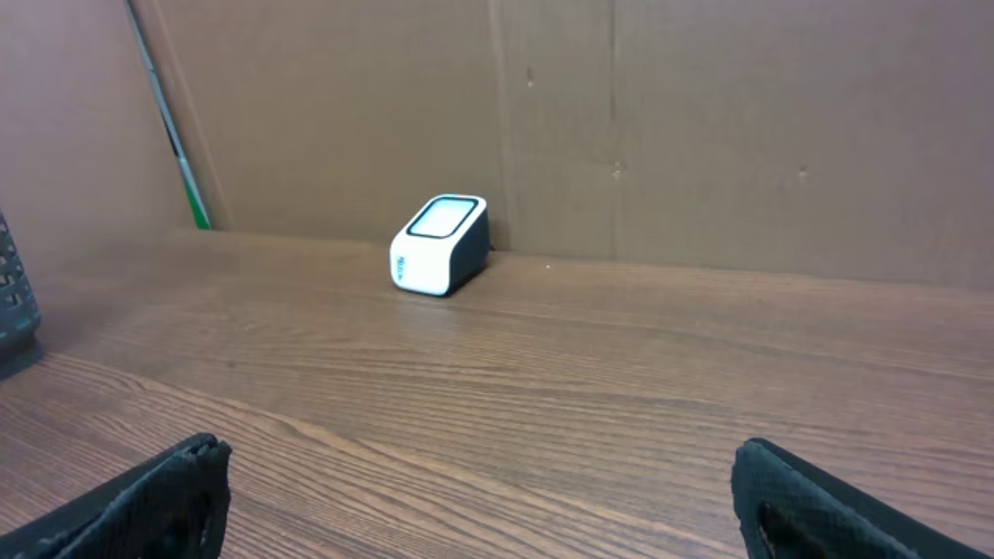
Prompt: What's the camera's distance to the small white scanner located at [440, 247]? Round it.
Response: 58 centimeters

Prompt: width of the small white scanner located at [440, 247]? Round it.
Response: 12 centimeters

